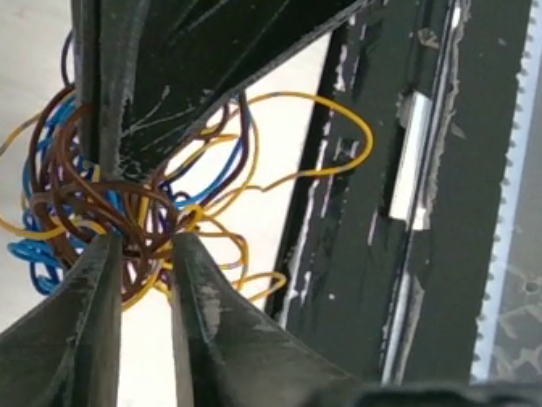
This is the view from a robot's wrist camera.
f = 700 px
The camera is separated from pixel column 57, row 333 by 8.7 centimetres.
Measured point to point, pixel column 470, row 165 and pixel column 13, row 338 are 34.5 centimetres apart.
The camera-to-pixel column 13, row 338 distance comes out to 8.6 centimetres.
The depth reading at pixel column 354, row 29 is 37.3 centimetres.
